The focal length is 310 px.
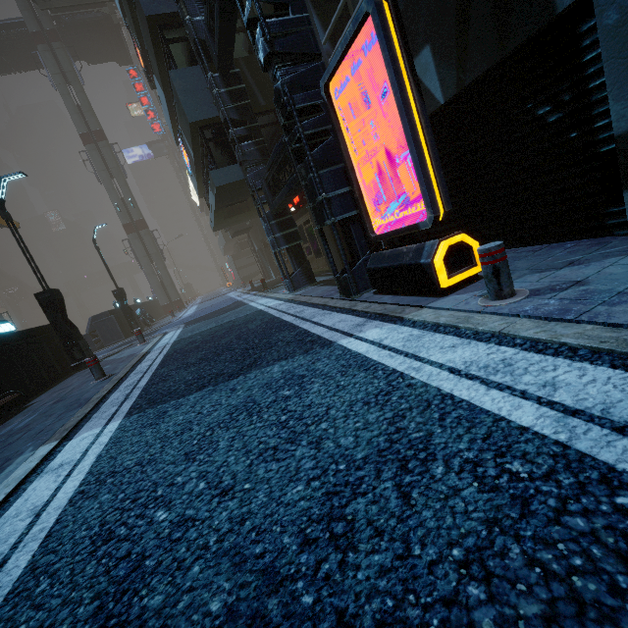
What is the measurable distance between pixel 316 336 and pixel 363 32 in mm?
3967

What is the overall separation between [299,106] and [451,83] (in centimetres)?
237

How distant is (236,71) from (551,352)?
1071 centimetres

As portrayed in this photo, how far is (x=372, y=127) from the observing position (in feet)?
22.2

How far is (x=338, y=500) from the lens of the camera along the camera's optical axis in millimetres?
1533

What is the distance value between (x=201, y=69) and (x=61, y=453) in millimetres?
10493

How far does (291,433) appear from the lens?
2268 millimetres

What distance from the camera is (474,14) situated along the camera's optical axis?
4086 mm

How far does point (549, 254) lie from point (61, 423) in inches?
296

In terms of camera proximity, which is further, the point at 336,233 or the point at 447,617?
the point at 336,233

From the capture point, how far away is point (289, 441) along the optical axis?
2180 mm

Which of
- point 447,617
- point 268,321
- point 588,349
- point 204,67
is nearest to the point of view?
point 447,617

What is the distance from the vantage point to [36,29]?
94.3 feet

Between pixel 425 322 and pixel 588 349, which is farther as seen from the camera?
pixel 425 322

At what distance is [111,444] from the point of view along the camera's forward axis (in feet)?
10.9

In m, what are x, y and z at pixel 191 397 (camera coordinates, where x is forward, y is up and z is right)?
(3.86, -1.03, -1.50)

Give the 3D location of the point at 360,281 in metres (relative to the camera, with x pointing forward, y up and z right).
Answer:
(5.81, 0.61, 0.86)

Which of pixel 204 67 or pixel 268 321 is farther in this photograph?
pixel 204 67

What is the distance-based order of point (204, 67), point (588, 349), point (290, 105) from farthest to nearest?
point (204, 67) → point (290, 105) → point (588, 349)

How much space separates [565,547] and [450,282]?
315cm

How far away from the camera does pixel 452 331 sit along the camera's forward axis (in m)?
3.01

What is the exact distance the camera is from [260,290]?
16.4 metres

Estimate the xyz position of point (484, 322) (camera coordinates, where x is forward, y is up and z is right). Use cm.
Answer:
(283, -8, 153)
